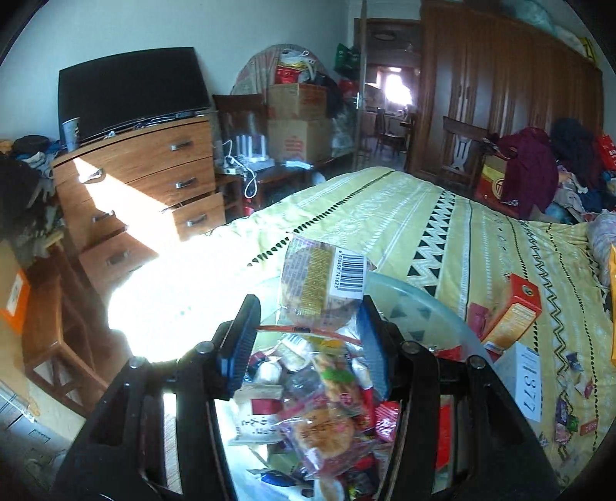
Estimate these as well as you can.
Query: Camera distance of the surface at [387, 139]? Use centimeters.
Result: 417.9
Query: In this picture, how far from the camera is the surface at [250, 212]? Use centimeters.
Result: 139.6
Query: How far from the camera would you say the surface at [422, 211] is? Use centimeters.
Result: 81.1
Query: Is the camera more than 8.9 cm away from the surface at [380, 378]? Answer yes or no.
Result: no
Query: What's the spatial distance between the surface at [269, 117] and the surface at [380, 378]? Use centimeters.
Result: 179.3
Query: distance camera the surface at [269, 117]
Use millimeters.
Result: 1543
